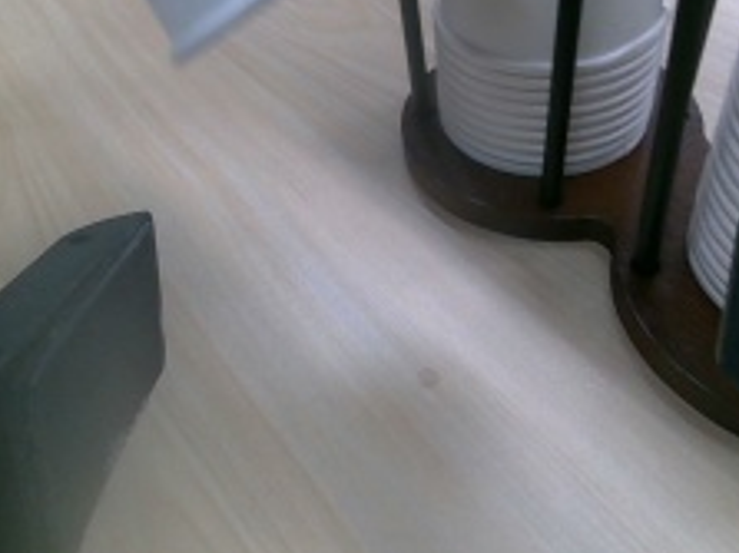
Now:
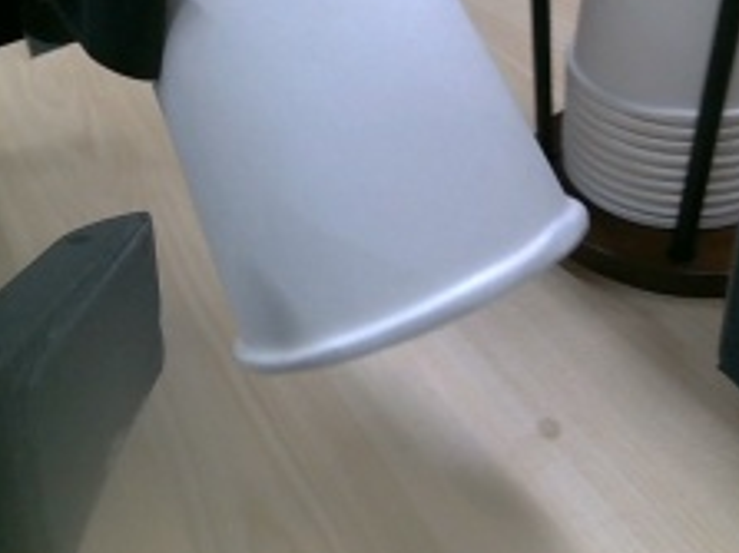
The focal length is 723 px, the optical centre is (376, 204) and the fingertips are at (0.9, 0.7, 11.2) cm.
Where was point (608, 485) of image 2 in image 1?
[483, 426]
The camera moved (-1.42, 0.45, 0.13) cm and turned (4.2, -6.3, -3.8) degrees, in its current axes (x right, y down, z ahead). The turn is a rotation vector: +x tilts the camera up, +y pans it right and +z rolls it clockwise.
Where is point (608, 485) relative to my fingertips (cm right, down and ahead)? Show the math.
Match in image 1: (483, 426)
Lens distortion: small
Without the rotation = (483, 426) rotated by (-4.2, 6.3, 3.8) degrees = (552, 501)
Shift in x = 552 − 608 = -56 px
Pixels from centre = 552 − 376 = 176 px
Depth = (focal length × move right − pixels from centre × move ahead) / shift = (723 × (-1.42) − 176 × 0.13) / (-56) = (-1026.66 − 22.88) / (-56) = -1049.54 / (-56) = 18.7 cm
Right of the camera = (x − centre x) × depth / focal length = (608 − 376) × 18.7 / 723 = 6.0 cm
Down from the camera = (y − centre y) × depth / focal length = (485 − 204) × 18.7 / 723 = 7.3 cm
From the fingertips = (right, down, depth) − fingertips = (6.0, 7.3, 18.7) − (0.9, 0.7, 11.2) = (5.1, 6.6, 7.5) cm
Would closing now pinch that exact spot? no
